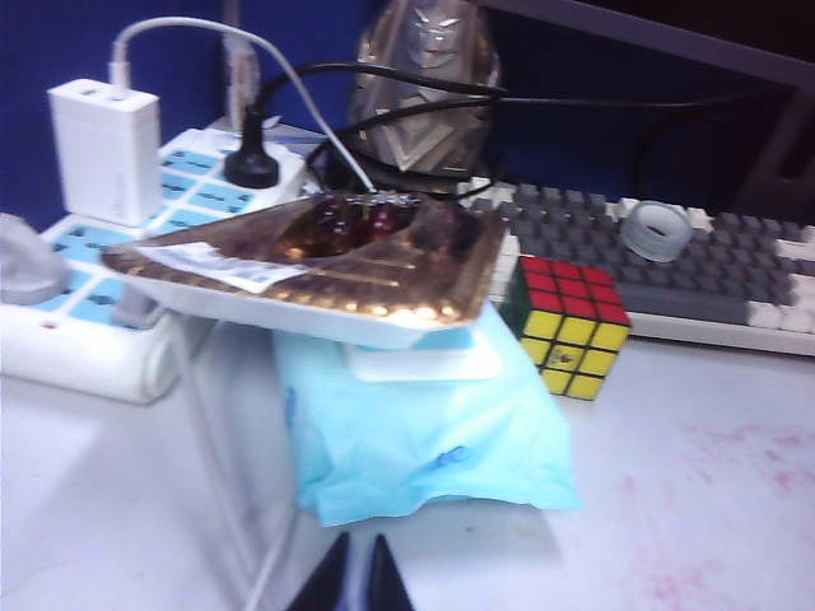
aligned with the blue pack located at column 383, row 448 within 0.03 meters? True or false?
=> False
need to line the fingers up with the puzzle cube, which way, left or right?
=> Easy: right.
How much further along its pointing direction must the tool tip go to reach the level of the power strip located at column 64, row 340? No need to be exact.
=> 0.15 meters or so.
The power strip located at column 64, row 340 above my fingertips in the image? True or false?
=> True.
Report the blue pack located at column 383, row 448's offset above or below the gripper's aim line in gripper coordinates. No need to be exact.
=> For the arm to point straight at the blue pack located at column 383, row 448, its up/down shift in gripper coordinates is 0.07 meters down.
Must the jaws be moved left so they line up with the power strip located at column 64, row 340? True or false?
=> True
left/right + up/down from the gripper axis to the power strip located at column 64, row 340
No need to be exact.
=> The gripper should go 0.15 meters left and 0.06 meters down.
